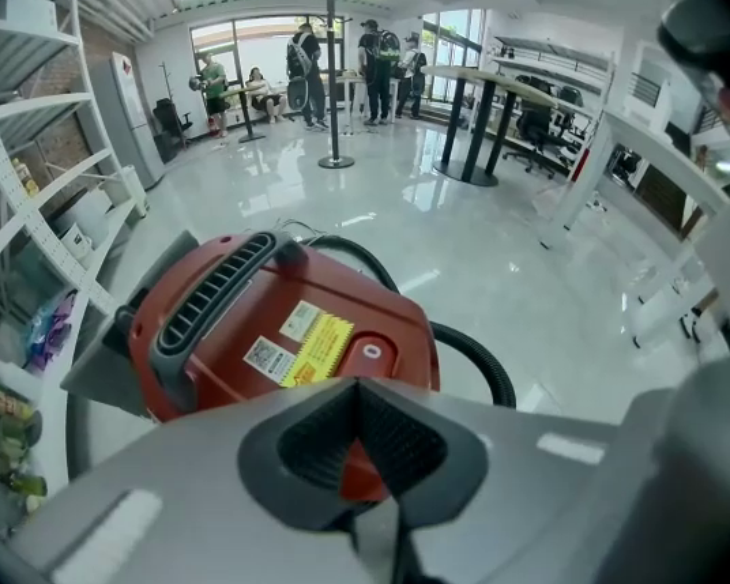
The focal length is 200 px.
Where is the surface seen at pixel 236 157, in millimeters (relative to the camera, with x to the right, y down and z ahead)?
(-1405, -1480, 1777)

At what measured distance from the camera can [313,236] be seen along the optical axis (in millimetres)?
864

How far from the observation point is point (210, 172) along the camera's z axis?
153.3 centimetres

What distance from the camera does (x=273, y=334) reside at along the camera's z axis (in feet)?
0.44

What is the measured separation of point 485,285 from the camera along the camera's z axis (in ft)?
2.36

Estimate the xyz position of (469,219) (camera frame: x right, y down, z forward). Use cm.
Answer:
(55.7, -38.1, 100.1)

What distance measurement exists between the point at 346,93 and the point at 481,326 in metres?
3.50

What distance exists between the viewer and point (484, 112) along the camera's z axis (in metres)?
0.95

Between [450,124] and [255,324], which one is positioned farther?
[450,124]

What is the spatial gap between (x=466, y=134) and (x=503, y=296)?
3707 mm

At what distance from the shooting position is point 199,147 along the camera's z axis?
246.1 centimetres

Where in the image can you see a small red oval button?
(367, 350)

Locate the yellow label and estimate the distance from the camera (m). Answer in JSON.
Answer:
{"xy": [319, 339], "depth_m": 0.137}

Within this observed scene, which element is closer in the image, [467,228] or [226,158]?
[467,228]

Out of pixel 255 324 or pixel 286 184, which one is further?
pixel 286 184

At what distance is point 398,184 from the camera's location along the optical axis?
1.23 metres

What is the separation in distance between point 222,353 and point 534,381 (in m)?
0.75

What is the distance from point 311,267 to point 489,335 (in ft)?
2.05

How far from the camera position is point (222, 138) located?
107.05 inches
